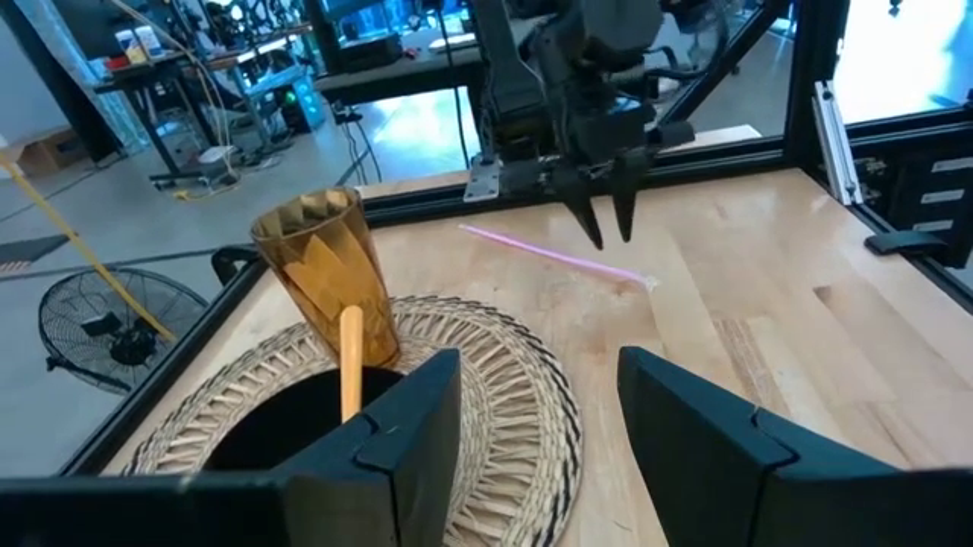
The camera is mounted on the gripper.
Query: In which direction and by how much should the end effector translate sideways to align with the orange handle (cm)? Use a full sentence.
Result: With respect to the gripper tips, the lateral displacement of the orange handle is 11.7 centimeters to the left.
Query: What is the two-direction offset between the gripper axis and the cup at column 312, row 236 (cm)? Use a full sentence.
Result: The alignment correction needed for the cup at column 312, row 236 in the end effector's frame is 14.3 centimeters to the left and 3.9 centimeters down.
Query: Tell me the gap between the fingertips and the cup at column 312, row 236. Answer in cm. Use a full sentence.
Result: Distance from the claw tips to the cup at column 312, row 236 is estimated at 29.6 centimeters.
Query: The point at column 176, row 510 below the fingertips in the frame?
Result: Yes.
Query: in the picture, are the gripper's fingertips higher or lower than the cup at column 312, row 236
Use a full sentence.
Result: In the picture, the gripper's fingertips appear lower than the cup at column 312, row 236.
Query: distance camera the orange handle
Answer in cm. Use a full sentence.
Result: Measured from the camera, the orange handle is 37.9 centimeters away.
